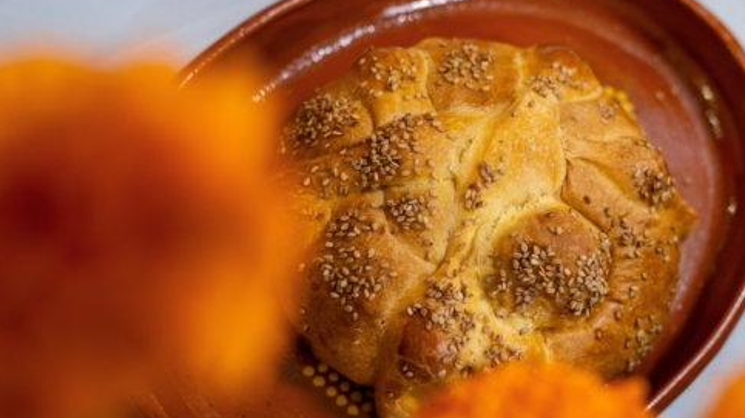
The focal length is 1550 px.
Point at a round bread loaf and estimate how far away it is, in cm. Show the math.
Position in the image: (477, 218)
Opposite edges: (295, 205), (687, 230)
Apparent span = √((687 - 295)² + (230 - 205)²) = 393 px
Physical span ≈ 14.0 cm
Distance = focal length · physical span / apparent span = 1550 · 14.0 / 393 = 55.2 cm
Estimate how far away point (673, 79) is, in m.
0.613
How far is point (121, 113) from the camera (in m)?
0.281
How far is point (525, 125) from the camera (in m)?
0.554
